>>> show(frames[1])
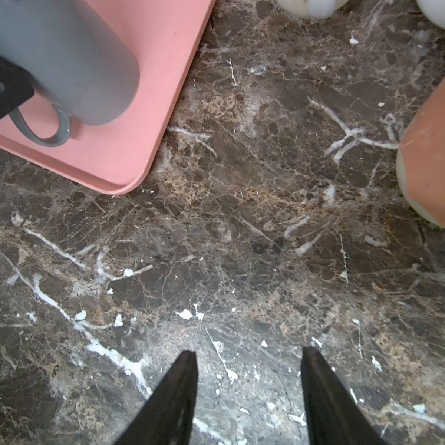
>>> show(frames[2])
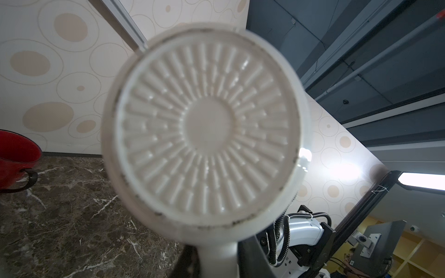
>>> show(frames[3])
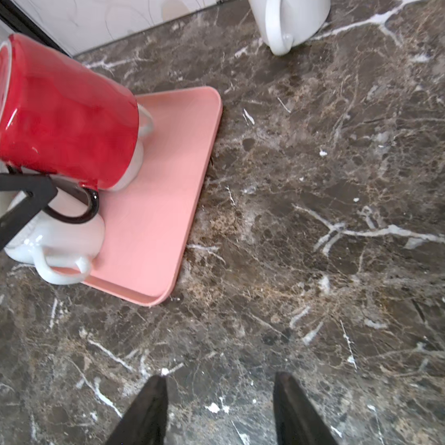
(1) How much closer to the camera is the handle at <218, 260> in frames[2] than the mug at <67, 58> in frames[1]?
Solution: 12.3 cm.
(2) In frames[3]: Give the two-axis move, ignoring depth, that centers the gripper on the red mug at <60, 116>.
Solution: Left by 11.4 cm, up by 7.0 cm.
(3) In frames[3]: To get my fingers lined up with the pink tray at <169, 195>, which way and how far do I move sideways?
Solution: Left by 6.1 cm.
